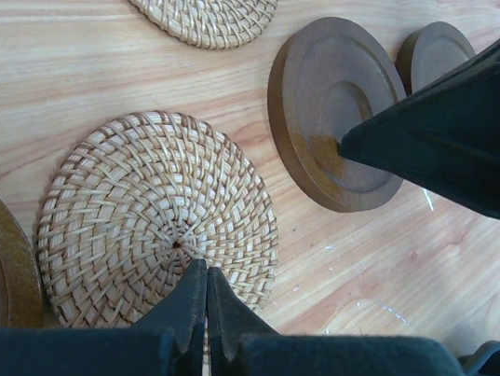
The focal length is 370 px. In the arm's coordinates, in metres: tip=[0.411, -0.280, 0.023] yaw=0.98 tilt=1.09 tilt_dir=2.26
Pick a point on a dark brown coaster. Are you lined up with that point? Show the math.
Dark brown coaster: pixel (437, 48)
Spot straight below the gripper: (200, 272)
Gap right in the picture ≈ 0.179 m
Gap up in the picture ≈ 0.164 m
Picture right, in the arm's axes = (cos(yaw), sin(yaw)) = (cos(0.98), sin(0.98)) = (0.557, 0.830)
Picture up, in the arm's axes = (-sin(yaw), cos(yaw)) = (-0.830, 0.557)
Move = gap right × picture right + gap up × picture up = 0.179 × (0.557, 0.830) + 0.164 × (-0.830, 0.557) = (-0.036, 0.240) m
Goal = tip + move = (0.411, -0.280) + (-0.036, 0.240) = (0.375, -0.040) m
Distance to move = √((-0.036)² + 0.240²) = 0.243 m
Lined up (within 0.02 m)? 0.243 ≥ 0.02, so no
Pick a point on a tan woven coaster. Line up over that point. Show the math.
Tan woven coaster: pixel (157, 191)
Spot straight below the gripper: (200, 272)
Gap right in the picture ≈ -0.021 m
Gap up in the picture ≈ 0.032 m
Picture right, in the arm's axes = (cos(yaw), sin(yaw)) = (cos(0.98), sin(0.98)) = (0.557, 0.830)
Picture up, in the arm's axes = (-sin(yaw), cos(yaw)) = (-0.830, 0.557)
Move = gap right × picture right + gap up × picture up = -0.021 × (0.557, 0.830) + 0.032 × (-0.830, 0.557) = (-0.038, 0.000) m
Goal = tip + move = (0.411, -0.280) + (-0.038, 0.000) = (0.373, -0.280) m
Distance to move = √((-0.038)² + 0.000²) = 0.038 m
Lined up before moving (within 0.02 m)? 0.038 ≥ 0.02, so no
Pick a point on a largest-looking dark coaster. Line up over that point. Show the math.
Largest-looking dark coaster: pixel (335, 78)
Spot straight below the gripper: (200, 272)
Gap right in the picture ≈ 0.078 m
Gap up in the picture ≈ 0.109 m
Picture right, in the arm's axes = (cos(yaw), sin(yaw)) = (cos(0.98), sin(0.98)) = (0.557, 0.830)
Picture up, in the arm's axes = (-sin(yaw), cos(yaw)) = (-0.830, 0.557)
Move = gap right × picture right + gap up × picture up = 0.078 × (0.557, 0.830) + 0.109 × (-0.830, 0.557) = (-0.047, 0.125) m
Goal = tip + move = (0.411, -0.280) + (-0.047, 0.125) = (0.364, -0.155) m
Distance to move = √((-0.047)² + 0.125²) = 0.134 m
Lined up before moving (within 0.02 m)? 0.134 ≥ 0.02, so no
